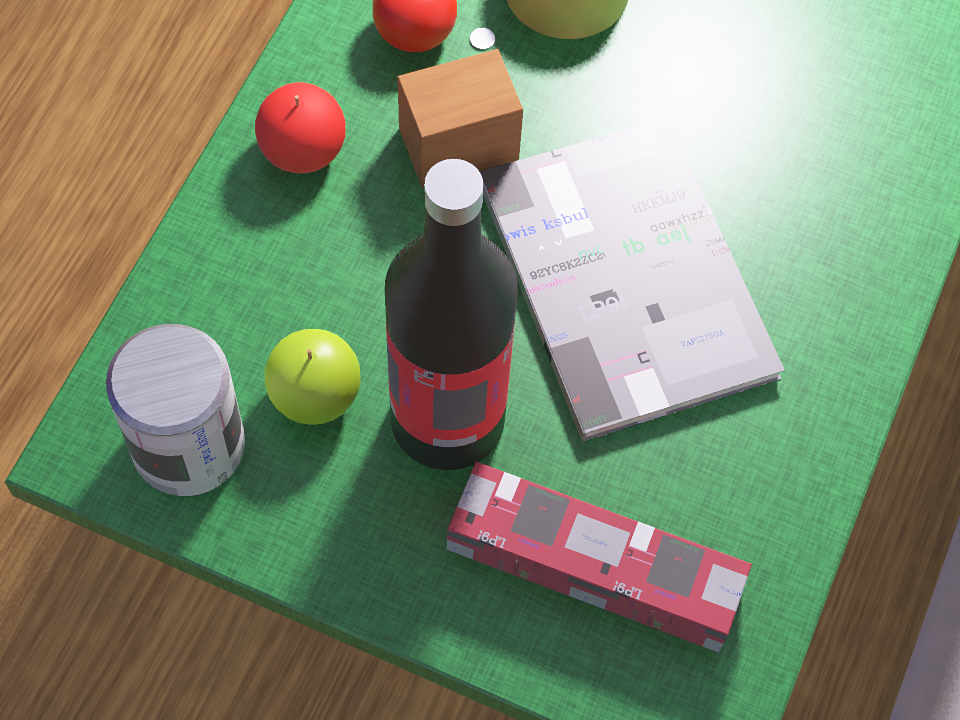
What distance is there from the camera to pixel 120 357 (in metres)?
1.08

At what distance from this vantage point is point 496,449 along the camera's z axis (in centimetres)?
118.0

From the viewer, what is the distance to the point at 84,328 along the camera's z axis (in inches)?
74.16

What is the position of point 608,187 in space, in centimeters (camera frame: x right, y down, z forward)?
(9.0, -12.0, 125.1)

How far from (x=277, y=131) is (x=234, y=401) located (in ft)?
0.70

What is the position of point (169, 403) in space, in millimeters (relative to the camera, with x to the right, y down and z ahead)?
(-185, 26, 1068)

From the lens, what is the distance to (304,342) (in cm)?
114.8

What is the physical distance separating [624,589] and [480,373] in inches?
6.65

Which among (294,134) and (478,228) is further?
(294,134)

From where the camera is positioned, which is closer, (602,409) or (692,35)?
(602,409)

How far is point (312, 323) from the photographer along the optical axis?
3.989 ft

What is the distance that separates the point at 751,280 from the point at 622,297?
9.5 cm

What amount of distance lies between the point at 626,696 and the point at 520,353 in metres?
0.24

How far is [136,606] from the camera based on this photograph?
1.76m

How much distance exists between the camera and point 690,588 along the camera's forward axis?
43.40 inches

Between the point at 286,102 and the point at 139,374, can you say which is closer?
the point at 139,374

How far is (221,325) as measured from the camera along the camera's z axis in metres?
1.21
